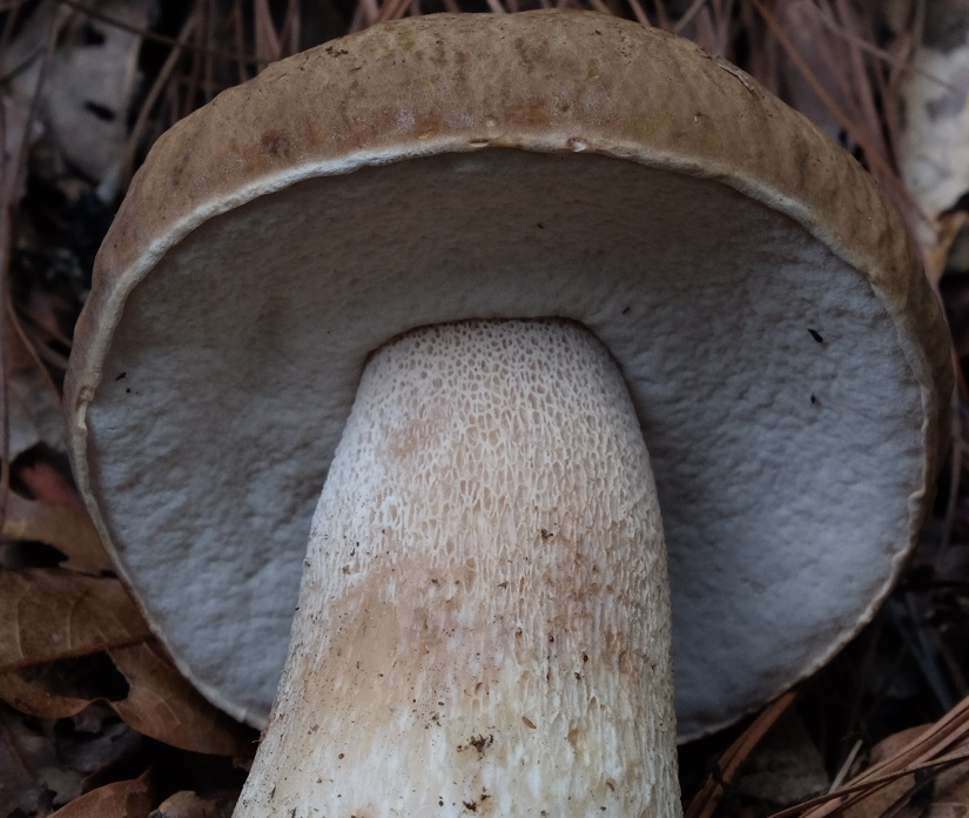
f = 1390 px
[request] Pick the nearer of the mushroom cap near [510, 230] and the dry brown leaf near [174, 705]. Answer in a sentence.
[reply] Out of the mushroom cap near [510, 230] and the dry brown leaf near [174, 705], closest to the camera is the mushroom cap.
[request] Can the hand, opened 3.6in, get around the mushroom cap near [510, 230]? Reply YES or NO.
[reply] NO
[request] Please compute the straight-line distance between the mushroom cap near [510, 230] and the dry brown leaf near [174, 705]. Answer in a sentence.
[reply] The dry brown leaf near [174, 705] lies at a distance from the mushroom cap near [510, 230] of about 3.9in.
